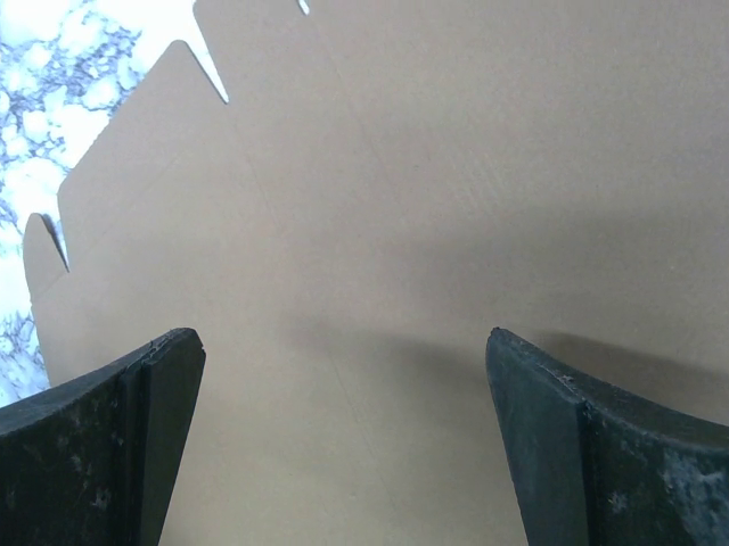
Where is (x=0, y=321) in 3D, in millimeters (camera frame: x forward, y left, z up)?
(396, 297, -40)

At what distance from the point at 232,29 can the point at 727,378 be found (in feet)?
0.804

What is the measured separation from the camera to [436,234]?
0.185 m

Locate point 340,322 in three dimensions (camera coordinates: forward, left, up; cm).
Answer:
(21.0, 1.0, -2.1)

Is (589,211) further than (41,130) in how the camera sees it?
No

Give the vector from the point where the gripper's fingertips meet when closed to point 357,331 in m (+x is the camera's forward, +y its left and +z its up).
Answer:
(0.056, -0.004, -0.005)

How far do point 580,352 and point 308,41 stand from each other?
0.548ft

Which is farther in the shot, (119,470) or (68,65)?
(68,65)

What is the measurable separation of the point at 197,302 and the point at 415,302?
0.128 meters

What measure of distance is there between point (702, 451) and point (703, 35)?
0.434ft

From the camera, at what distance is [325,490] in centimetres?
21.7

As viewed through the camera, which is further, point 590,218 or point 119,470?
point 590,218

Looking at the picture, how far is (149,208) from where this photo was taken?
28.0 centimetres

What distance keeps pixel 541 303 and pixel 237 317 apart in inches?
5.73

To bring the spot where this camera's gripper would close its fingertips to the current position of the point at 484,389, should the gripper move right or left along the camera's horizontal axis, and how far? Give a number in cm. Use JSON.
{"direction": "right", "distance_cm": 4.9}

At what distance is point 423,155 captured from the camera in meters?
0.187

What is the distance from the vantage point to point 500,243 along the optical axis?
0.563 ft

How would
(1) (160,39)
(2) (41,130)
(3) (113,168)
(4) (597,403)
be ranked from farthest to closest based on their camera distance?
1. (2) (41,130)
2. (3) (113,168)
3. (1) (160,39)
4. (4) (597,403)

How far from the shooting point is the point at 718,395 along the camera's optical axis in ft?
0.456

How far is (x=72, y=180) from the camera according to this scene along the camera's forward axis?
326 millimetres

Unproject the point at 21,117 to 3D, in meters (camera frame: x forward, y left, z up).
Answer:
(0.364, 0.257, 0.116)

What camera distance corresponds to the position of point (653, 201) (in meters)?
0.146

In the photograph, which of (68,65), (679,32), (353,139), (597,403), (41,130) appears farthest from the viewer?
(41,130)

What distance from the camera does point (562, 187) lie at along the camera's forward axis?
0.160 m

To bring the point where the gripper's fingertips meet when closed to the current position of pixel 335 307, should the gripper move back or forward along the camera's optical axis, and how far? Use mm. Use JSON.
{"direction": "forward", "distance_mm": 62}

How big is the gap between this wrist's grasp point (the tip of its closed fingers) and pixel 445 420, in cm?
6.2

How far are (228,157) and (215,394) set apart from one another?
12.1 cm
